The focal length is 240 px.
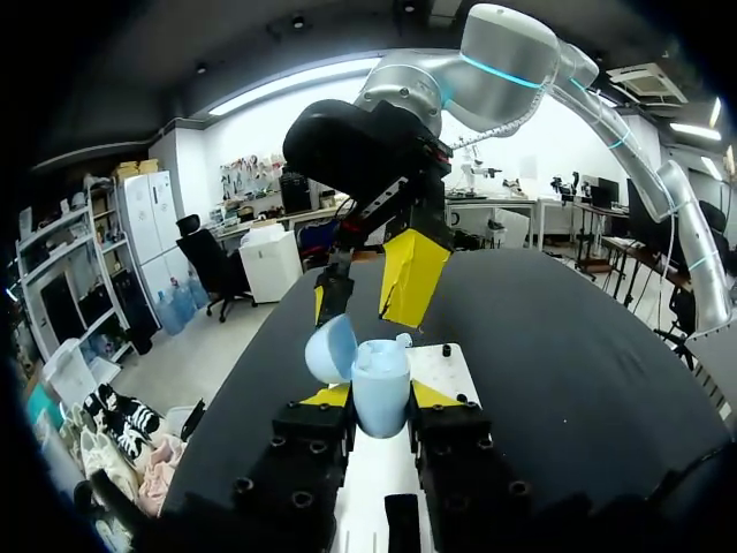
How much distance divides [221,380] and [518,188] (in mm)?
3053

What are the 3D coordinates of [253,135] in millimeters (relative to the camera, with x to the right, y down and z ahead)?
(-1812, -2134, 2484)

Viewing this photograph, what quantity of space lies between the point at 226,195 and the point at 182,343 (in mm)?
2214

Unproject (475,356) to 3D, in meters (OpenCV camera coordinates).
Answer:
(0.113, 0.084, 0.284)

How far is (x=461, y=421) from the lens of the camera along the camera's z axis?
0.071 metres

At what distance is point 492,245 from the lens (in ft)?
8.584

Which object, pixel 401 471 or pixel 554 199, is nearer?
pixel 401 471

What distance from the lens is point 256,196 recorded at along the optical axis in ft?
9.097

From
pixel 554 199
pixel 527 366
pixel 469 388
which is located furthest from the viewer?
pixel 554 199

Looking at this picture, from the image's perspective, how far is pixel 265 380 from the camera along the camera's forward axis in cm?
27.9

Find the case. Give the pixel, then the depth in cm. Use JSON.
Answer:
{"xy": [380, 391], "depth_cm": 8.4}

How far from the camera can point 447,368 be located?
0.262m

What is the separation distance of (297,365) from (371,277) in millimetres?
294

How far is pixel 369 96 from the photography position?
0.172 meters

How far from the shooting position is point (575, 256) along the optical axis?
256.5 centimetres

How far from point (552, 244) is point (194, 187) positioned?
533.4 cm

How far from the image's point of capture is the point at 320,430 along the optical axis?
0.220 ft

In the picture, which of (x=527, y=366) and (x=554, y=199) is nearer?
(x=527, y=366)
